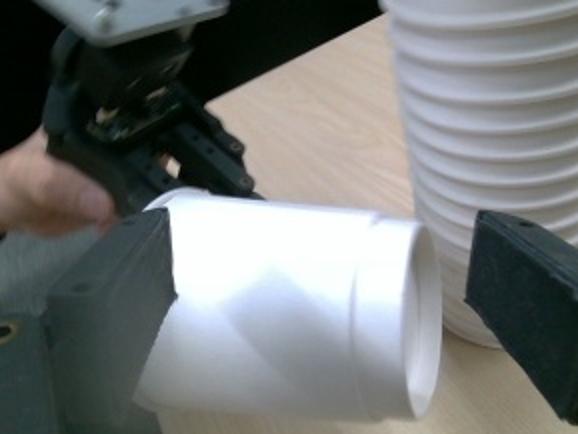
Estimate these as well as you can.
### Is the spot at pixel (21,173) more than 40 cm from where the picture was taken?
No.

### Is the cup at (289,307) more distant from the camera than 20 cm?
No.

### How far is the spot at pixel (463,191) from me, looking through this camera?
17.2 cm.

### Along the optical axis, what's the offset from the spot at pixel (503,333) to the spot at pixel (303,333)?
4.7 cm.

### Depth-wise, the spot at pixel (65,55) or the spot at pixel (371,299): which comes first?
The spot at pixel (371,299).

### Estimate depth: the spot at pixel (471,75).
13.7 cm.

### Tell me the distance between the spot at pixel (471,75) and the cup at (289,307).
9.3 cm.

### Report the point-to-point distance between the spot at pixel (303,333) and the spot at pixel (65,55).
14.3 cm.

